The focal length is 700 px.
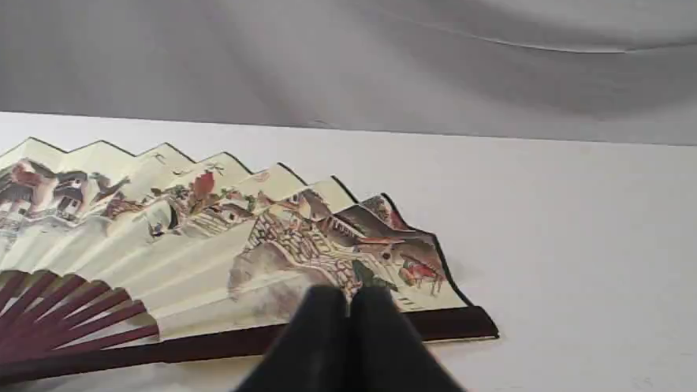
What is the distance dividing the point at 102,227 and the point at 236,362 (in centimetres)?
17.2

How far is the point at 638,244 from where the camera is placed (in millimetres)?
552

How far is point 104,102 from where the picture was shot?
1.036 metres

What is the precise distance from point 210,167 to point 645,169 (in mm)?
409

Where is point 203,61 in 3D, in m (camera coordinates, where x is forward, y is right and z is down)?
(0.998, -0.206, -0.191)

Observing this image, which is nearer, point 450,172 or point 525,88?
point 450,172

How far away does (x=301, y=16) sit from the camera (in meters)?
0.957

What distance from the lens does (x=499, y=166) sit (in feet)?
2.156

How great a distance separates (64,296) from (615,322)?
34.6 centimetres

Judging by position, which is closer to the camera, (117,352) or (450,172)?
(117,352)

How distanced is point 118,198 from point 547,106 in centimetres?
69.0

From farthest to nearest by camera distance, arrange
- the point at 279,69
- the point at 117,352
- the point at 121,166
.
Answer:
1. the point at 279,69
2. the point at 121,166
3. the point at 117,352

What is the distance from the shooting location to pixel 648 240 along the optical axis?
1.834 feet

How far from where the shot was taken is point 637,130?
1.055 m

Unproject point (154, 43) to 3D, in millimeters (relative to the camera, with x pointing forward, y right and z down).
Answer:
(983, -271, -212)

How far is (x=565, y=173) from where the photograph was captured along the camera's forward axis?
0.656 metres

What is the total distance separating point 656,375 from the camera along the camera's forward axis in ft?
1.372
